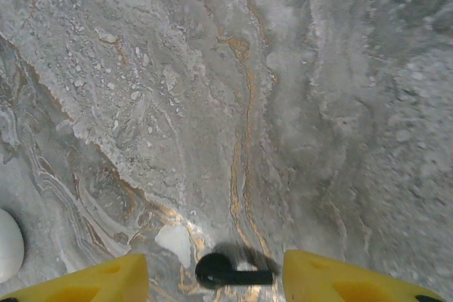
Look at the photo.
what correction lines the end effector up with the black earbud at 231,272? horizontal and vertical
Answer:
To face the black earbud at 231,272 head-on, the hand should translate 0.7 centimeters right and 2.1 centimeters down.
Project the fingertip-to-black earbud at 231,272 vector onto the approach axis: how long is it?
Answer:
Projected onto the approach axis, the distance from the fingertips to the black earbud at 231,272 comes to 1.7 centimeters.
